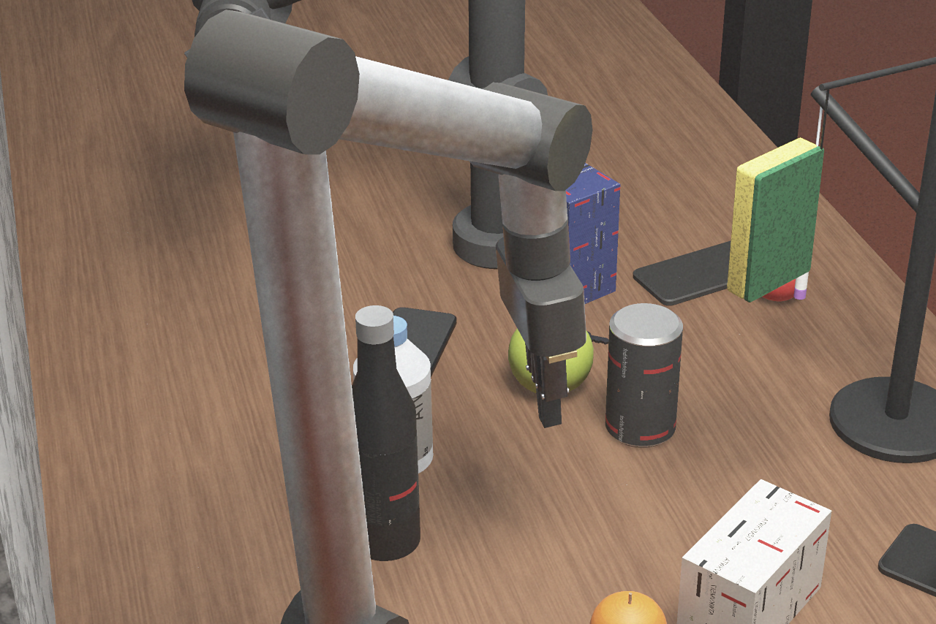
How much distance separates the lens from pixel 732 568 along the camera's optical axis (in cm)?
126.8

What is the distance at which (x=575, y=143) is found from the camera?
1200mm

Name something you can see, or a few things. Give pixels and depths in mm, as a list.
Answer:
- phone (687, 275): 1762 mm
- can (643, 374): 1479 mm

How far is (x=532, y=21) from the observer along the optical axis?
2.34 m

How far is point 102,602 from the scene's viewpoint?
1367mm

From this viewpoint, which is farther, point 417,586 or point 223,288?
point 223,288

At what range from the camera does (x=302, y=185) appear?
0.92m

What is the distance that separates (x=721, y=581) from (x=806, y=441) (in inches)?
12.11

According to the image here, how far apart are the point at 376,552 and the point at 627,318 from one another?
310mm

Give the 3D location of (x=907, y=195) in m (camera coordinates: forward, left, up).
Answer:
(1.432, -0.381, 0.101)

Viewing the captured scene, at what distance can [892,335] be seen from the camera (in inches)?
66.02

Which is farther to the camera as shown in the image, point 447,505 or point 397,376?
point 447,505

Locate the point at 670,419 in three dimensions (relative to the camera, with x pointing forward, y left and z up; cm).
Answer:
(152.1, -18.7, -9.9)

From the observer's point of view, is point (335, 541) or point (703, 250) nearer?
point (335, 541)

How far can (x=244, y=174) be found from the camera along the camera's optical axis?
924mm

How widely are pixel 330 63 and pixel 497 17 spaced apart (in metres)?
0.79

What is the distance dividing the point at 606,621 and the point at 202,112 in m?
0.57

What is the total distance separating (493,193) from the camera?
176.0 cm
